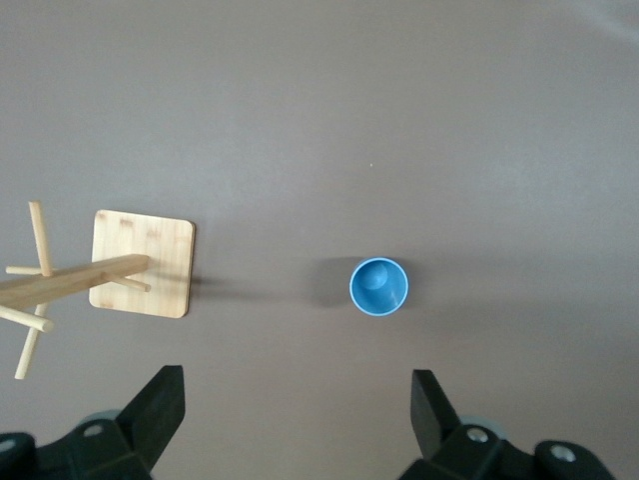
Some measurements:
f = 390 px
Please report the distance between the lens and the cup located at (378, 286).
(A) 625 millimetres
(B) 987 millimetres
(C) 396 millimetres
A

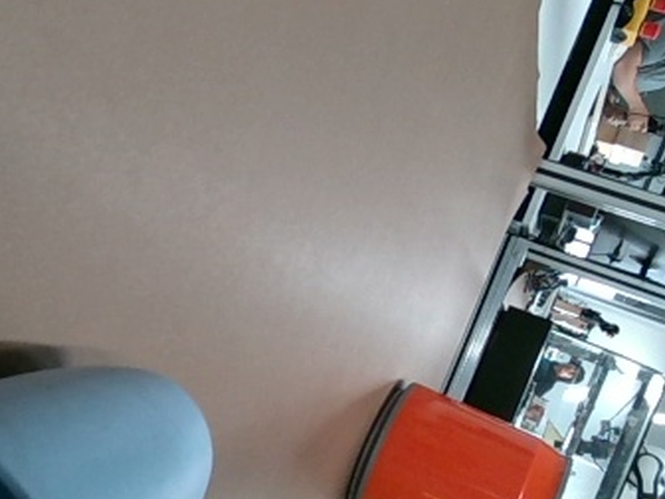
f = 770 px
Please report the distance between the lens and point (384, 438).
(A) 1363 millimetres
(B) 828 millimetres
B

